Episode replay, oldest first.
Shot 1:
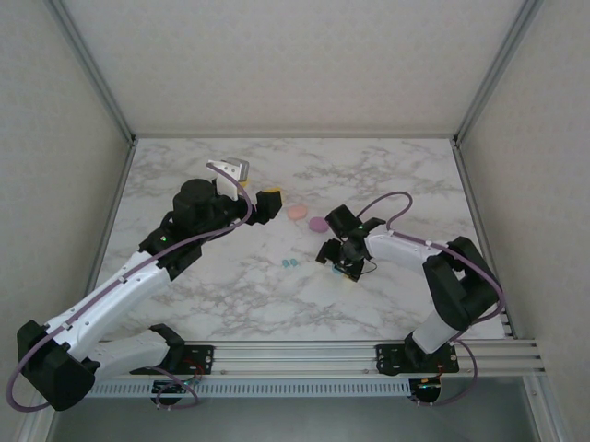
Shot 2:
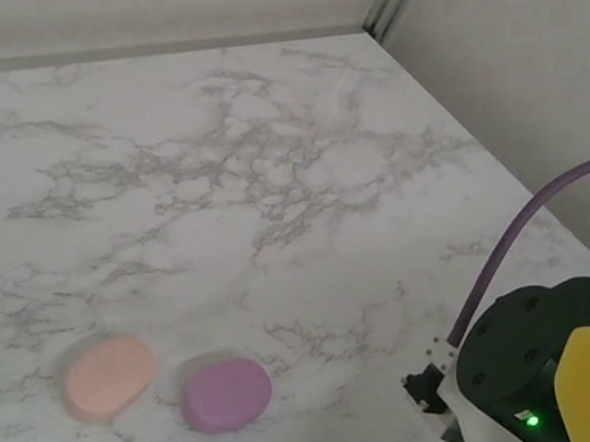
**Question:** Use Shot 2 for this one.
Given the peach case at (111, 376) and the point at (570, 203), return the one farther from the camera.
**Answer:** point at (570, 203)

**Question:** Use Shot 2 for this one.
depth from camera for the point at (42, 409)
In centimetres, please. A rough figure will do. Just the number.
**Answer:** 37

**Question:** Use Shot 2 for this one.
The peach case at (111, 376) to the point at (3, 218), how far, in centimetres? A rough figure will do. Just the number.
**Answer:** 16

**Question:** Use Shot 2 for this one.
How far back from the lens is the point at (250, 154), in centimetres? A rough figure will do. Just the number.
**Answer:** 60

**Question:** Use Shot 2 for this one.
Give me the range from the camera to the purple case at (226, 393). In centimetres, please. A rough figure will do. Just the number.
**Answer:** 40

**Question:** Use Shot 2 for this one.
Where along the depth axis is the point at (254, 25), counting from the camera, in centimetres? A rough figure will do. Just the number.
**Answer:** 77

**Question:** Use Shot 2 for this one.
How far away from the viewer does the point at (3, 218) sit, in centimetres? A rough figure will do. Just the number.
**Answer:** 44

